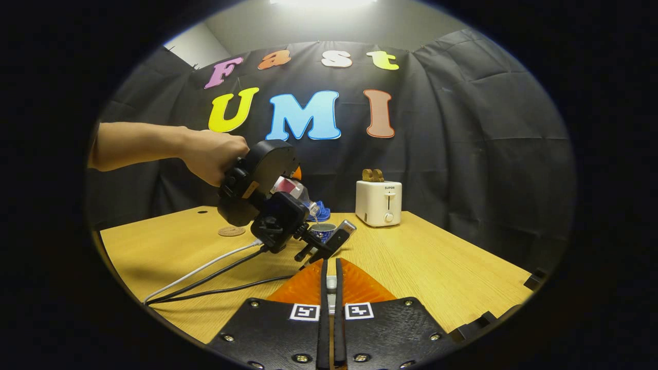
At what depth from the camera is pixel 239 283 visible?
0.640 feet

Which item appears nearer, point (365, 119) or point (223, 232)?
point (223, 232)

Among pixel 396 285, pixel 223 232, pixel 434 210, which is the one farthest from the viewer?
pixel 434 210

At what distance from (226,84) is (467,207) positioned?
1487 millimetres

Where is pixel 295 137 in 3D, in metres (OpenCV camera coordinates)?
(-0.154, -0.264, 0.706)

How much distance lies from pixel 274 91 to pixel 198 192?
0.771 metres

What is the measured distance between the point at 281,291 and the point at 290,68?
1.099 metres

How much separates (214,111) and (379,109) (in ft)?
2.970

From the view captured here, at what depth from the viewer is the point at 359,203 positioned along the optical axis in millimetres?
654

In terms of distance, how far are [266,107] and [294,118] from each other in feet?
0.589

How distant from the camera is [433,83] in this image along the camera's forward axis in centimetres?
61.0

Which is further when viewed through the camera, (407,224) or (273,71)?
(273,71)

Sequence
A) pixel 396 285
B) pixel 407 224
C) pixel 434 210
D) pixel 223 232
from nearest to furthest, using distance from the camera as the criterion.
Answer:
pixel 396 285, pixel 223 232, pixel 407 224, pixel 434 210

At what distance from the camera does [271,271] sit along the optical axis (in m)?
0.255

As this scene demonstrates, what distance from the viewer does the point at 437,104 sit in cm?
61.9

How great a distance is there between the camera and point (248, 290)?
183 mm

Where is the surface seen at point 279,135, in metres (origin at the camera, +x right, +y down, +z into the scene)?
(-0.233, -0.280, 0.703)

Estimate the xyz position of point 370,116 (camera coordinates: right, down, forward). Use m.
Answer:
(0.201, -0.398, 0.711)

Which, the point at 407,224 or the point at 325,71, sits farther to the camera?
the point at 325,71

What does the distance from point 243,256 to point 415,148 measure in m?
0.837

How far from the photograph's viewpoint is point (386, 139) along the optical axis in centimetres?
72.7

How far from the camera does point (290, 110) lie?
2.286 ft

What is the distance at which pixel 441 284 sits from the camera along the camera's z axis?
0.169m
